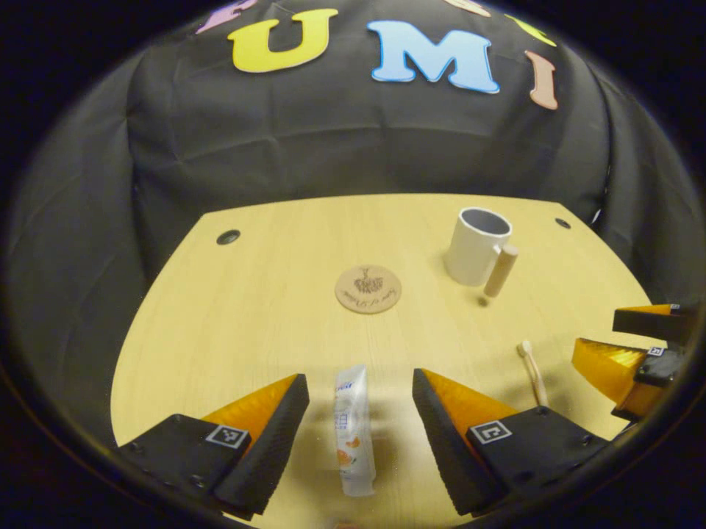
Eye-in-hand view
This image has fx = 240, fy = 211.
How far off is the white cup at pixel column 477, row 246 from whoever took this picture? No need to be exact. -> ~29 centimeters
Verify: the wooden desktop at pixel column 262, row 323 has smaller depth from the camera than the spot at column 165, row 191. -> Yes
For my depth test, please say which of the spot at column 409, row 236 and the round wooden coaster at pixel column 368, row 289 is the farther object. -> The spot at column 409, row 236
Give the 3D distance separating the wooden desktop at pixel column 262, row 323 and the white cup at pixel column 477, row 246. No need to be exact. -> ~32 centimeters
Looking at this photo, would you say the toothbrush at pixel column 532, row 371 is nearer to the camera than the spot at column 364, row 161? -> Yes
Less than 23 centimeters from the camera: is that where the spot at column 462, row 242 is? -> No
